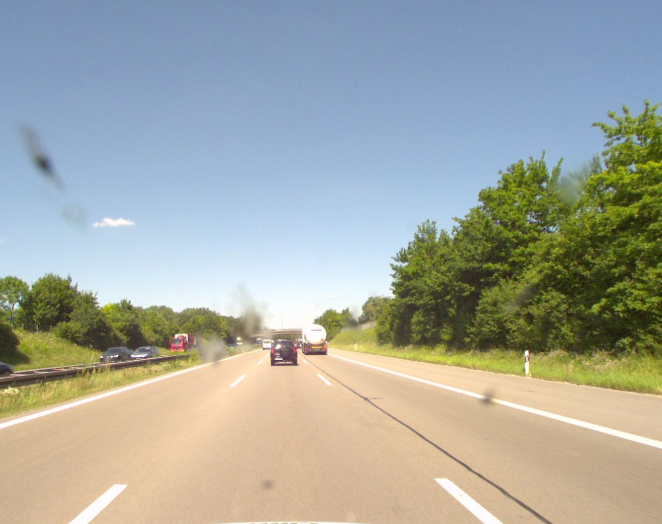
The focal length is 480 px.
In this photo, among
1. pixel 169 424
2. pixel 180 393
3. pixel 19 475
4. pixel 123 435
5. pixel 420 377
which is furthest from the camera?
pixel 420 377

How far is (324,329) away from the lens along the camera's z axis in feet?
174

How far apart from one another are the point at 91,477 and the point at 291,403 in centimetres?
678

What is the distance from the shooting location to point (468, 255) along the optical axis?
117ft

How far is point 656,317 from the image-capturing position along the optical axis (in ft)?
66.3

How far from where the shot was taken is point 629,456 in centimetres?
631

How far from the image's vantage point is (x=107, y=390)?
15.0 meters

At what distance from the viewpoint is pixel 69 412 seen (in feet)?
33.0

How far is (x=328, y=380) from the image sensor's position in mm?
18393

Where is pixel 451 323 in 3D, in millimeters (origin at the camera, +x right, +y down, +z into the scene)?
(10116, 5444, 42957)

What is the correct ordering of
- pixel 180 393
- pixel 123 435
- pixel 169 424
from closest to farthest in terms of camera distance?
pixel 123 435, pixel 169 424, pixel 180 393

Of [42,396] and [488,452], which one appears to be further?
[42,396]

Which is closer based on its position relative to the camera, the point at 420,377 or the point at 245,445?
the point at 245,445

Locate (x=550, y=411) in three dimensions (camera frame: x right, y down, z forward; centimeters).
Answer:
(446, 308, 1020)

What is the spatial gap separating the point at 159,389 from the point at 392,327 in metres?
51.6

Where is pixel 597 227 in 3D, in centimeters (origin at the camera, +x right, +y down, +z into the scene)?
(1308, -145, 2650)

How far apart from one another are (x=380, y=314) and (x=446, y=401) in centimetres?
5835

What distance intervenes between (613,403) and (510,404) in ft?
7.51

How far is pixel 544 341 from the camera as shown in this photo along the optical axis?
87.7ft

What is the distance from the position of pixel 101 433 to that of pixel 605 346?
71.5 ft

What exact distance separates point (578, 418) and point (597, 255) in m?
17.0

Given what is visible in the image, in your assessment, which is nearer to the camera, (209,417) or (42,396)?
(209,417)

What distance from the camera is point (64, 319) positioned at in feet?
234
